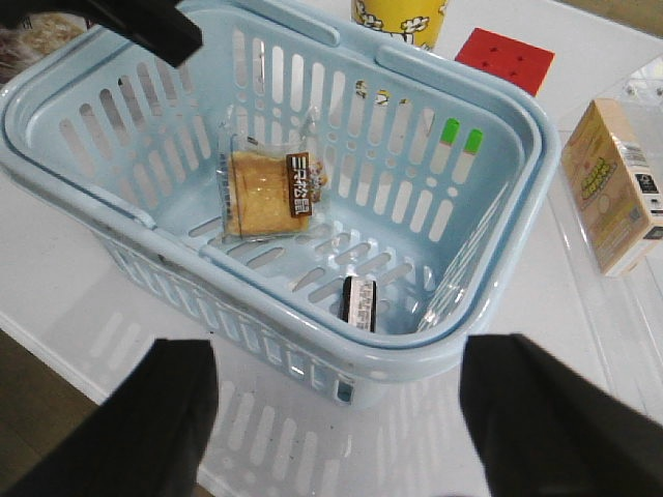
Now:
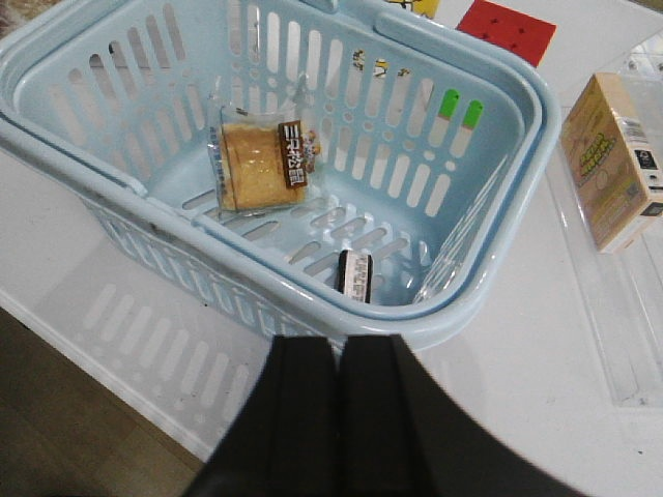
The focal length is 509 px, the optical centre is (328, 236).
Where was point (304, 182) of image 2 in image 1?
[308, 212]
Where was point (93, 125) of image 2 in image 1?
[102, 157]
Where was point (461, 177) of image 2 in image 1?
[463, 203]
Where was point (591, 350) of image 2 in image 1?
[598, 375]
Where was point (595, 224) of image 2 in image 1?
[598, 247]
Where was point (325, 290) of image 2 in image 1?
[330, 320]
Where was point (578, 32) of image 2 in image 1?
[577, 58]
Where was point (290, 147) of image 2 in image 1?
[297, 177]
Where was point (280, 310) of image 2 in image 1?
[285, 338]
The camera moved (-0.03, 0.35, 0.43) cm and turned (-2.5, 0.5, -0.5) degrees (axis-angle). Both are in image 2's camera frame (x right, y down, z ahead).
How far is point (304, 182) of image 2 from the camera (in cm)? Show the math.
In image 1: (308, 212)
Lens distortion: small
Corrected for the turn = (308, 212) rotated by (2.5, -0.5, 0.5) degrees = (304, 189)
Disparity in y = 189 - 182 = 7 px, too small to triangulate
Depth ≈ 43.8 cm
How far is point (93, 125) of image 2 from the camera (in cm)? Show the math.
In image 1: (102, 157)
Lens distortion: small
Corrected for the turn = (102, 157) rotated by (2.5, -0.5, 0.5) degrees = (96, 132)
Disparity in y = 132 - 125 = 7 px, too small to triangulate
Depth ≈ 37.7 cm
